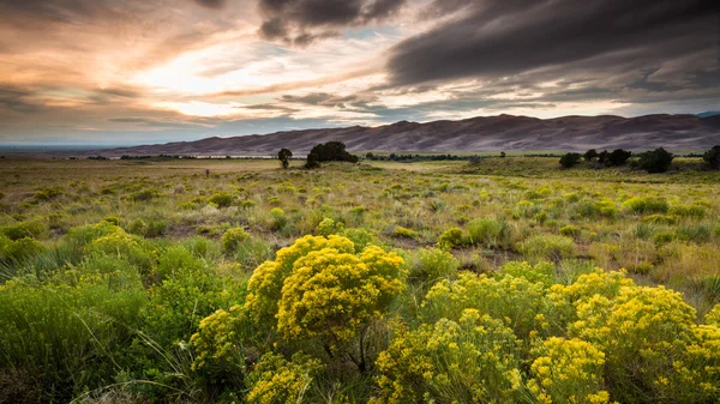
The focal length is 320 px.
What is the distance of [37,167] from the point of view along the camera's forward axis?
190 ft

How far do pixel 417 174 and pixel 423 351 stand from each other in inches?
1446

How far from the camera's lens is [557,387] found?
2209 mm

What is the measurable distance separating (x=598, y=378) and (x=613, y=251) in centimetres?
598

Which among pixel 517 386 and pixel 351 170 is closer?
pixel 517 386

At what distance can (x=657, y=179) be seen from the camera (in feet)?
134

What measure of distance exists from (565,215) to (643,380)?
10100mm

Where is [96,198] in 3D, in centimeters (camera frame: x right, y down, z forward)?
(-1489, -20, 1814)

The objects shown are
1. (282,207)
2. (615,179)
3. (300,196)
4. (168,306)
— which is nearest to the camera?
(168,306)

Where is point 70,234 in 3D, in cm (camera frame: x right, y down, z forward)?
(-658, 74, 729)

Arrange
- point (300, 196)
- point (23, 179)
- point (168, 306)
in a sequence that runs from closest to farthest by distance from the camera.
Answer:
1. point (168, 306)
2. point (300, 196)
3. point (23, 179)

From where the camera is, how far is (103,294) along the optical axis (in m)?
3.65

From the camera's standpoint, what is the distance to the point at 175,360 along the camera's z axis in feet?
10.3

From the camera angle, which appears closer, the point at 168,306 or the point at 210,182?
the point at 168,306

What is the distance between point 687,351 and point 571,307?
113 cm

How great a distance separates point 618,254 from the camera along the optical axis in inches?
263

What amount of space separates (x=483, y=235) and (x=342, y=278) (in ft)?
21.3

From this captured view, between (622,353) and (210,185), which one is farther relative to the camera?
(210,185)

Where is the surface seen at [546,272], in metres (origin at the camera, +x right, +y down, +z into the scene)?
(3.02, 1.15, 5.20)

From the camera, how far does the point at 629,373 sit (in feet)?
8.68

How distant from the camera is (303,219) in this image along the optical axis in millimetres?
10281

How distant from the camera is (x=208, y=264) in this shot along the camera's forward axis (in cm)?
580

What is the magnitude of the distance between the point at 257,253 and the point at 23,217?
1245cm
